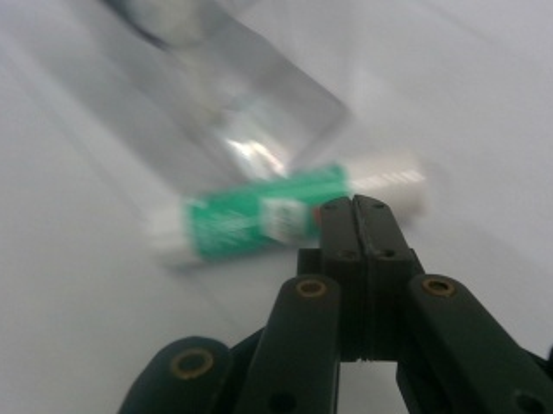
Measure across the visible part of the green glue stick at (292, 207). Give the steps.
True span ~ 10.5 cm
Opposite edges: (151, 240), (424, 177)
Span in pixels = sqrt((424 - 151)**2 + (240 - 177)**2) = 280 px
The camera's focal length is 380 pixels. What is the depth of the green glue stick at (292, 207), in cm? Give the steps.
Distance = focal length * true span / span in pixels = 380 * 10.5 / 280 = 14.2 cm
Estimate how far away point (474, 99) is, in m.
0.164
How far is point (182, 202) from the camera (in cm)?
14.5
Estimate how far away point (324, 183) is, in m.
0.135
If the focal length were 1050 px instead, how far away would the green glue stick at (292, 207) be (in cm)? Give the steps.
Distance = focal length * true span / span in pixels = 1050 * 10.5 / 280 = 39.4 cm
